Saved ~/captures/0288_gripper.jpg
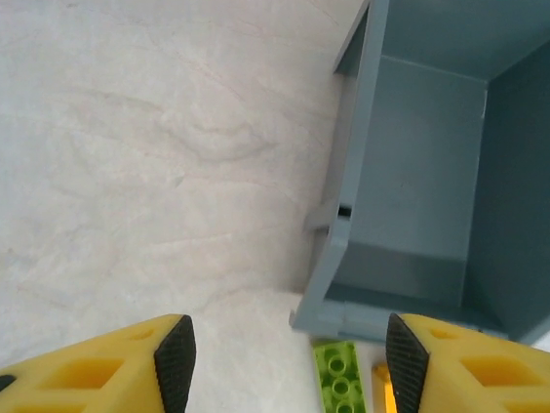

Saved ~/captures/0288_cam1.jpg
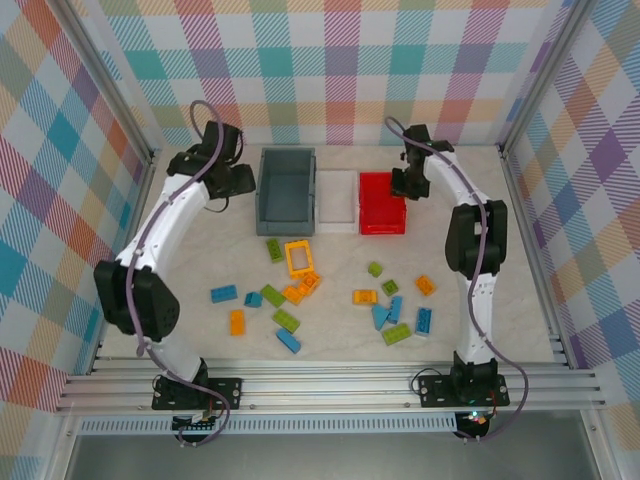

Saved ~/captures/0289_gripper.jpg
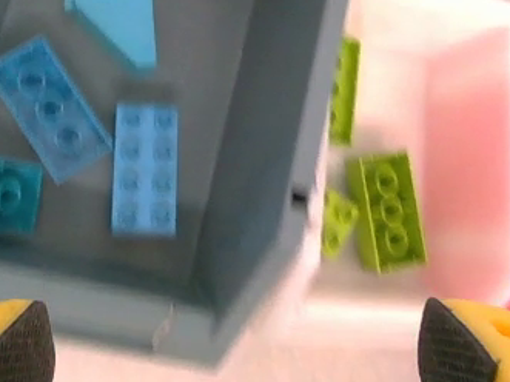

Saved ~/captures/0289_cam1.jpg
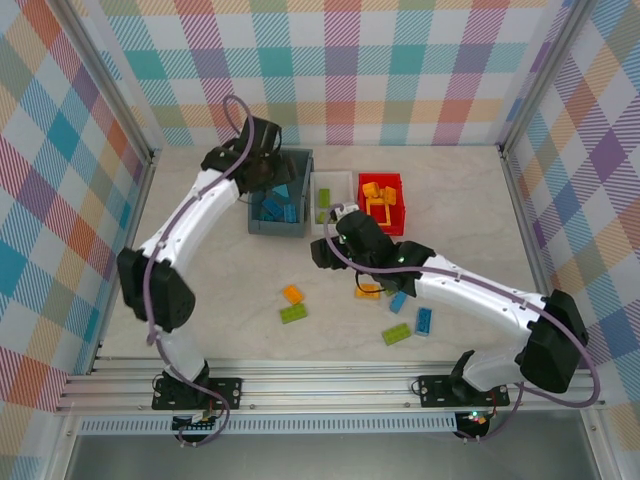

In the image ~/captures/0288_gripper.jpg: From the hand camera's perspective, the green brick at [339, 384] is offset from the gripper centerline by 178 mm down.
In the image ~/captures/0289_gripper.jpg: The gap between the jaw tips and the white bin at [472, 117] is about 272 mm.
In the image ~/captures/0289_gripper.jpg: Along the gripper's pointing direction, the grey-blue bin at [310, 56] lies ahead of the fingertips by 157 mm.
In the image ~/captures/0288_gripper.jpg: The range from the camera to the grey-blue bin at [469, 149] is 330 mm.
